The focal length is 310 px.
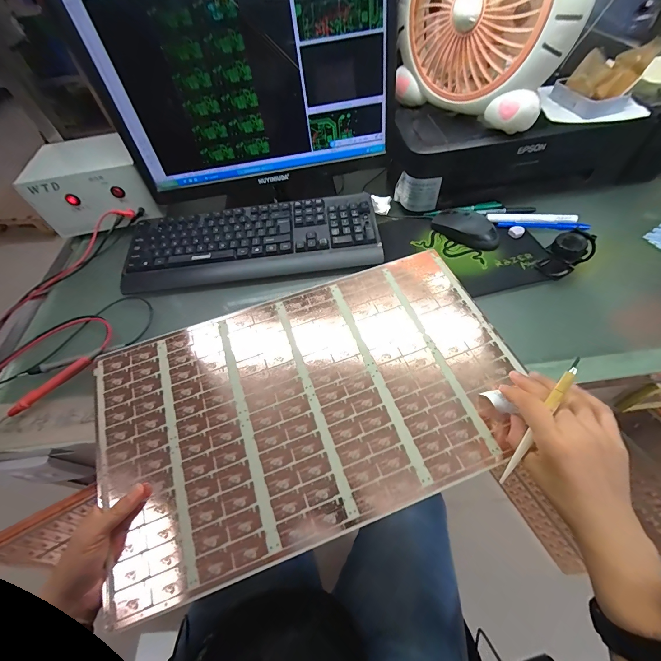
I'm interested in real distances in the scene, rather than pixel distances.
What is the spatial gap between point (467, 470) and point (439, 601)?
24.7cm

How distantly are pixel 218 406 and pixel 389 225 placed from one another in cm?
41.1

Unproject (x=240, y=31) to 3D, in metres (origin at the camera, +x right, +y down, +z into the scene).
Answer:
(-0.130, -0.432, 0.442)

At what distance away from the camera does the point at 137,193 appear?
1.938ft

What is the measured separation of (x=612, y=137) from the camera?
1.682 ft

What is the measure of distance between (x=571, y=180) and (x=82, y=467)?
0.94m

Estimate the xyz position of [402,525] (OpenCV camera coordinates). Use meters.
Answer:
(0.120, 0.326, 0.512)

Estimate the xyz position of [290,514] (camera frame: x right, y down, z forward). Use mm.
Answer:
(-42, 193, 321)

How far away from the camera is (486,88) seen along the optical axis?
451 mm

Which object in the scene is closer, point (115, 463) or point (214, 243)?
point (115, 463)

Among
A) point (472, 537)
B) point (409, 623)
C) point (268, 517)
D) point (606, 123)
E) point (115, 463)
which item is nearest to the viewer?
point (268, 517)

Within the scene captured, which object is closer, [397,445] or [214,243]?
[397,445]

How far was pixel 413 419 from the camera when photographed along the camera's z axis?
1.180 ft

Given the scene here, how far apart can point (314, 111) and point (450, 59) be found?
0.727ft

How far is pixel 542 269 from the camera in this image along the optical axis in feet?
1.55

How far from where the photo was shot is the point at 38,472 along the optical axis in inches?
16.86

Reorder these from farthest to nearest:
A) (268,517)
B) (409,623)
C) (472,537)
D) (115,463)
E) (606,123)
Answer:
1. (472,537)
2. (606,123)
3. (409,623)
4. (115,463)
5. (268,517)

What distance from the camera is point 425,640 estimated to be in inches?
15.71

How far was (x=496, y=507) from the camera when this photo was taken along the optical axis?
94.4 centimetres

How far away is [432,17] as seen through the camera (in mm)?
465

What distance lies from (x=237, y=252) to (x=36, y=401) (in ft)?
1.13

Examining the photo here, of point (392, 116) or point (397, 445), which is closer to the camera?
point (397, 445)

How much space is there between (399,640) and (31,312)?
30.43 inches
